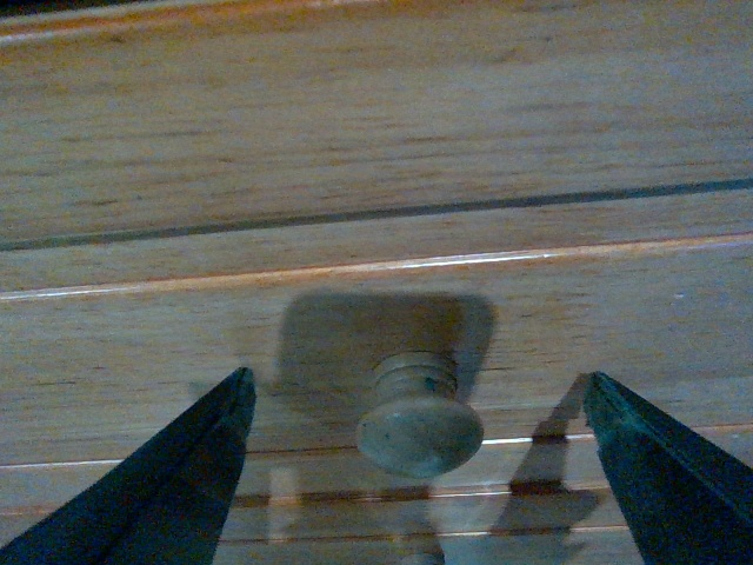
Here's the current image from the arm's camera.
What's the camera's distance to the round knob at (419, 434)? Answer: About 0.088 m
